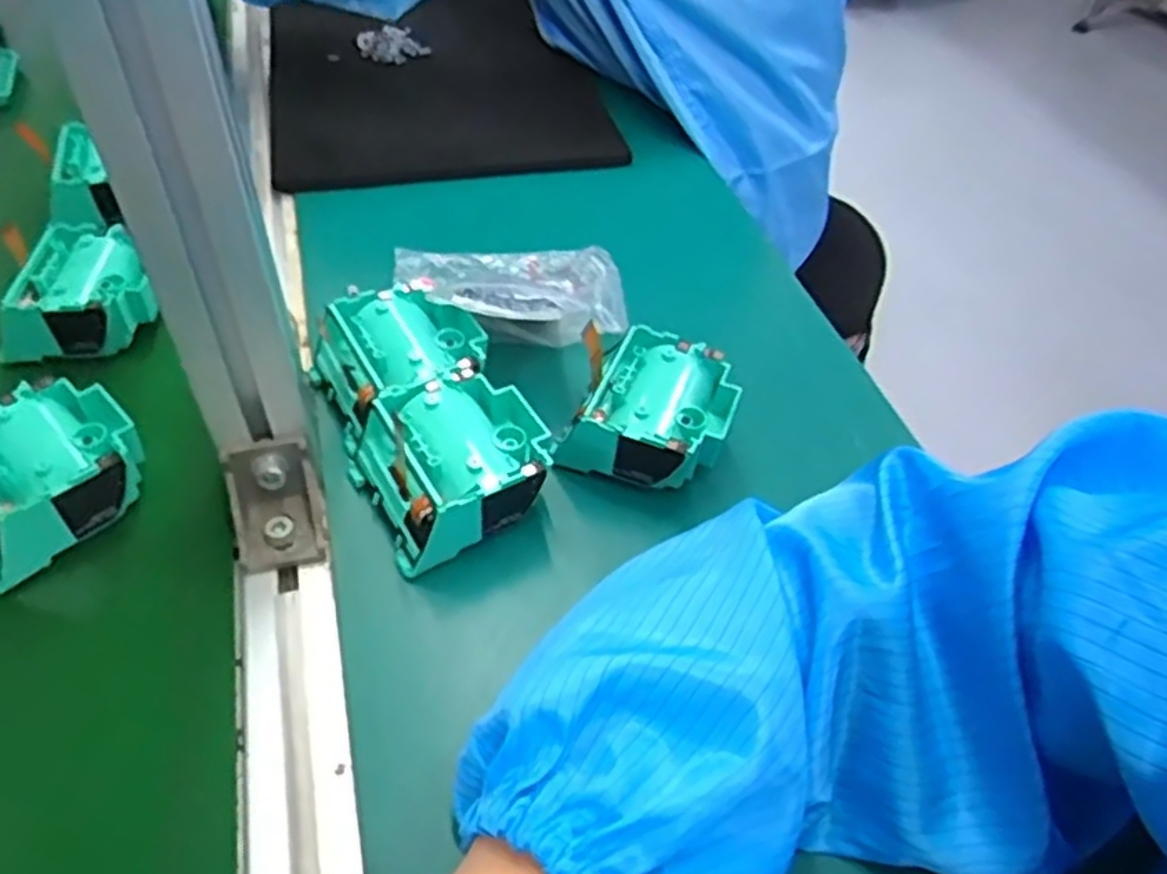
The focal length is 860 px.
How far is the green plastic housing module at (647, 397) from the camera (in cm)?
42.2
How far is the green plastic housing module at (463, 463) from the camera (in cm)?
39.5
